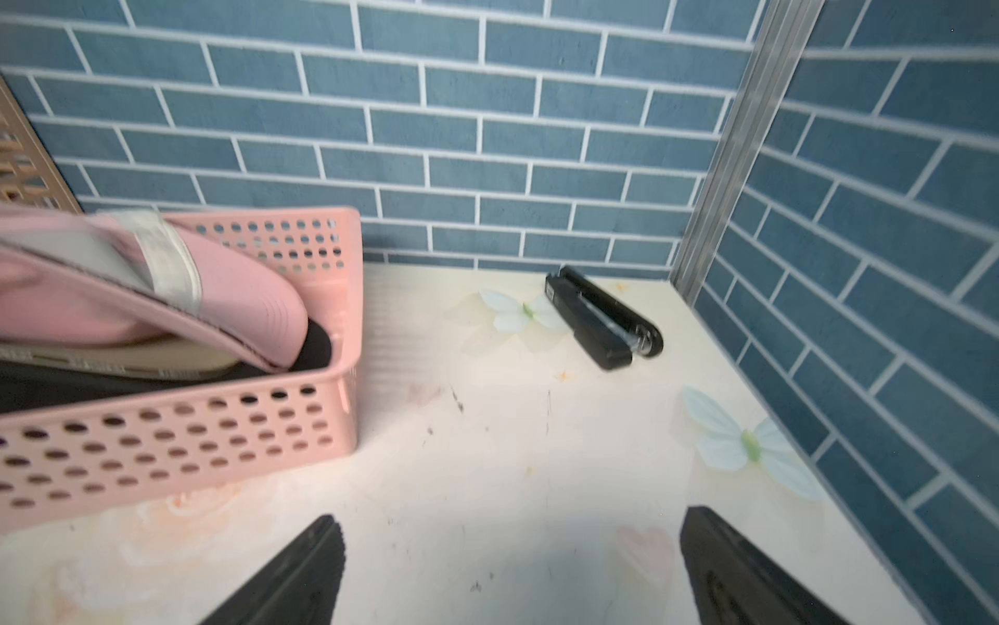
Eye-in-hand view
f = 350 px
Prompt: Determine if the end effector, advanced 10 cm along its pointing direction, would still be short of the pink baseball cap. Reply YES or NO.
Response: YES

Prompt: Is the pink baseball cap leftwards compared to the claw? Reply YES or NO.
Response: YES

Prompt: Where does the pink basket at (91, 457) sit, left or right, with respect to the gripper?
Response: left

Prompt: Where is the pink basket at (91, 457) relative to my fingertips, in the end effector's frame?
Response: 22.3 cm to the left; 5.5 cm down; 7.4 cm forward

